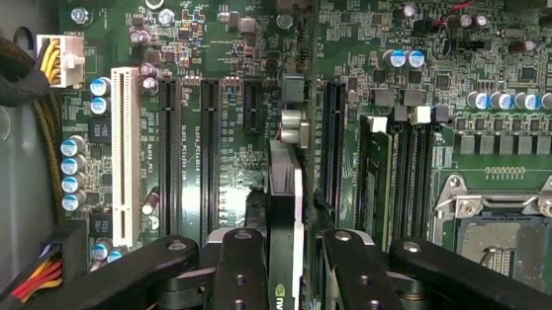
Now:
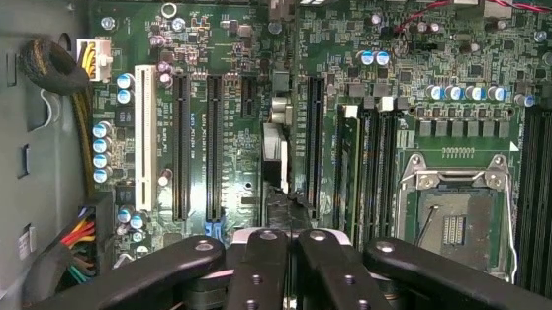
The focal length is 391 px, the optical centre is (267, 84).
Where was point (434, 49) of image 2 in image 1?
[479, 48]
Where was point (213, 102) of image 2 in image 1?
[208, 112]
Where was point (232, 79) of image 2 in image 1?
[232, 84]
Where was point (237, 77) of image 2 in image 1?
[238, 82]
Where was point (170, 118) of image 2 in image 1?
[156, 132]
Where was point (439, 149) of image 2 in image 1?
[482, 169]
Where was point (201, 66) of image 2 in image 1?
[194, 68]
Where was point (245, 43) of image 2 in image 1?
[248, 41]
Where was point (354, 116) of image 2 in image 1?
[383, 130]
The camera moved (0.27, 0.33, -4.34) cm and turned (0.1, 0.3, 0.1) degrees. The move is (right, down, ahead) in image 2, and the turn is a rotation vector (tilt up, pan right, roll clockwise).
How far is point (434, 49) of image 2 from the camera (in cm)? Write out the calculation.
In image 1: (479, 48)
Lens distortion: small
With the camera's turn undone = (479, 48) rotated by (-0.1, -0.3, -0.1) degrees = (476, 48)
Parallax in x = 476 - 434 = 42 px
Pixels from centre = 476 - 267 = 209 px
Depth = (focal length * move right - pixels from centre * move ahead) / parallax = (391 * 0.27 - 209 * (-4.34)) / 42 = (105.57 - (-907.06)) / 42 = 1012.63 / 42 = 24.1 cm
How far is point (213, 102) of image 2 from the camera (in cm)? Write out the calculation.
In image 1: (208, 112)
Lens distortion: small
With the camera's turn undone = (208, 112) rotated by (-0.1, -0.3, -0.1) degrees = (206, 113)
Parallax in y = 113 - 102 = 11 px
Pixels from centre = 113 - 84 = 29 px
Depth = (focal length * move down - pixels from centre * move ahead) / parallax = (391 * 0.33 - 29 * (-4.34)) / 11 = (129.03 - (-125.86)) / 11 = 254.89 / 11 = 23.2 cm
